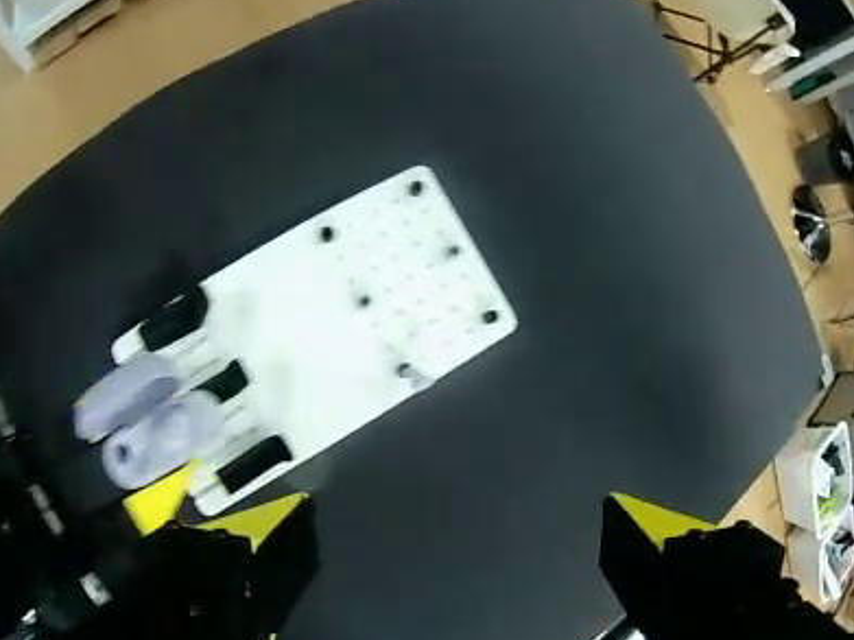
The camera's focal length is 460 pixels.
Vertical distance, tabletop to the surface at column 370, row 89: 0.0 inches
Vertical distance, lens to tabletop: 14.1 inches
